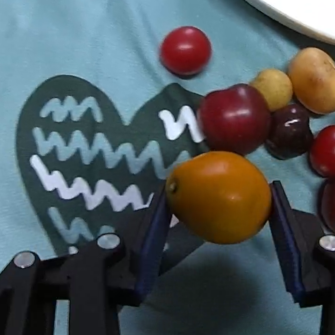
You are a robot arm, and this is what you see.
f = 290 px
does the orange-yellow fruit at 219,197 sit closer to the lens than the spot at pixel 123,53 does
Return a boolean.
true

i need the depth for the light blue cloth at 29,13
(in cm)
17.9 cm

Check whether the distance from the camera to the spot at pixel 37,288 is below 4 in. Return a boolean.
true

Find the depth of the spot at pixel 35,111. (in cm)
16.7 cm

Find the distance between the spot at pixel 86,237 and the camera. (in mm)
155 mm

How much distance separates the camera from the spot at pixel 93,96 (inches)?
6.7 in

